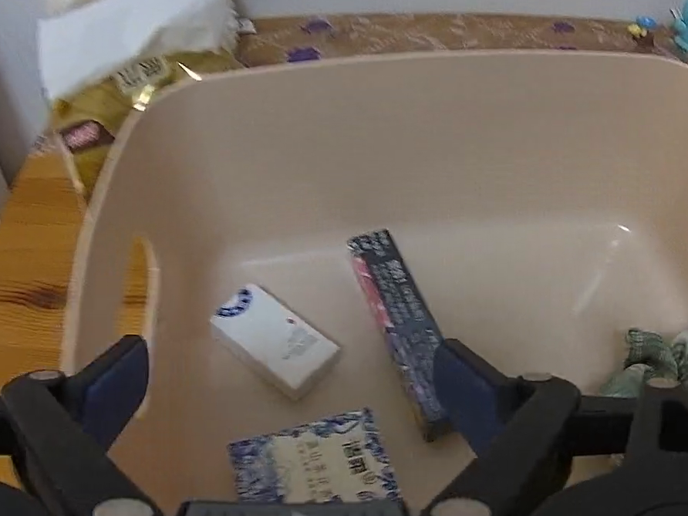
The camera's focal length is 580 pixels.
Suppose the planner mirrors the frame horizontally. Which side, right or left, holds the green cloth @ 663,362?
left

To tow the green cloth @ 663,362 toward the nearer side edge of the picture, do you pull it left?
no

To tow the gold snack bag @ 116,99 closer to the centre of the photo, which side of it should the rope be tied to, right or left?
right

